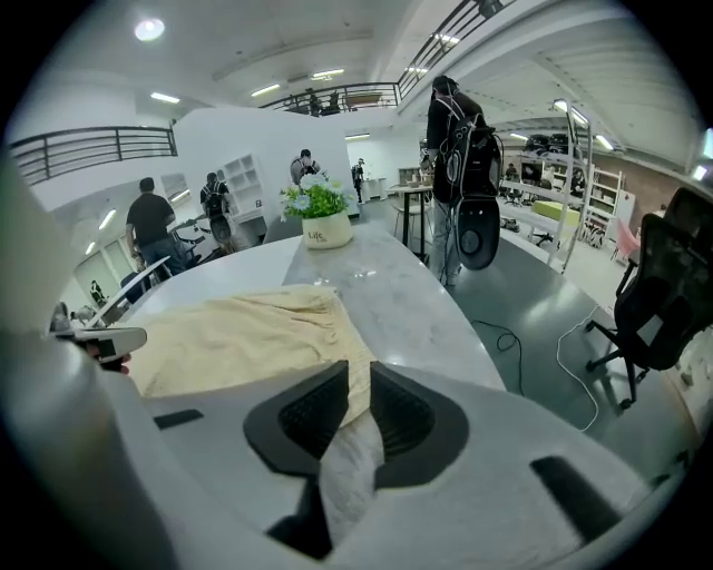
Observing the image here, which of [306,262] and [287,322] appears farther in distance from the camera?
[306,262]

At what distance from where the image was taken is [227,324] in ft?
0.652

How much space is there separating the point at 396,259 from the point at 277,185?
3.994 meters

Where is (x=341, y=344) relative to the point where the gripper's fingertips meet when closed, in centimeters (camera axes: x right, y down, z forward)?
(-1.0, 1.3, 5.5)

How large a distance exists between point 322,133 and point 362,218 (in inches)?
82.57

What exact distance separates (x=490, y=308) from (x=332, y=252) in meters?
1.322

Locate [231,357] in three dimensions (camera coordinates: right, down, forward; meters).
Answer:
(-0.143, 0.089, 0.152)

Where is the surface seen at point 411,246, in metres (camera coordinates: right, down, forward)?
(0.669, -0.408, 2.045)

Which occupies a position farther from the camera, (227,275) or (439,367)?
(227,275)

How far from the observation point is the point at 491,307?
1.097m

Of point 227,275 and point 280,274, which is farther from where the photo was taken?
point 227,275

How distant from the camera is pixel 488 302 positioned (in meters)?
1.152

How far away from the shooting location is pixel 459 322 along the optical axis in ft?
0.568

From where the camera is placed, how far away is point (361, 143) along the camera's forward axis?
4585mm

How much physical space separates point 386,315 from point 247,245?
13.341 ft

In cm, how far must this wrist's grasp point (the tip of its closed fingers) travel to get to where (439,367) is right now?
9.2

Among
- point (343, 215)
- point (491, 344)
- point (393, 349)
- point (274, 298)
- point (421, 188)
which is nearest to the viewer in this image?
point (393, 349)

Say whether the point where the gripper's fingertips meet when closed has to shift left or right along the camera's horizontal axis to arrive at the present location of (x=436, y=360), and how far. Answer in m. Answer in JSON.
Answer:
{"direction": "right", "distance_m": 0.081}

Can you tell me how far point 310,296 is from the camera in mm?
212

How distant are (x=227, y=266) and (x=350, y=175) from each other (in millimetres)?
3643

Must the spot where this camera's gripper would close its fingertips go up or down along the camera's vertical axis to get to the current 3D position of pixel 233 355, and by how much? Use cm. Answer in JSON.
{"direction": "down", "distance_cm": 3.4}

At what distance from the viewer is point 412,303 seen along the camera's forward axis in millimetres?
213

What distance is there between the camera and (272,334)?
0.173 m

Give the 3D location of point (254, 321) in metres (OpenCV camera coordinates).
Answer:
(-0.134, 0.055, 0.194)

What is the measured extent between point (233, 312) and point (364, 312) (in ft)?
0.649

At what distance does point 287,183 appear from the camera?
323.8 cm

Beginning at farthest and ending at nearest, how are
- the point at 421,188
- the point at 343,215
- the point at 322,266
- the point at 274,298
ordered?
the point at 421,188 → the point at 343,215 → the point at 322,266 → the point at 274,298
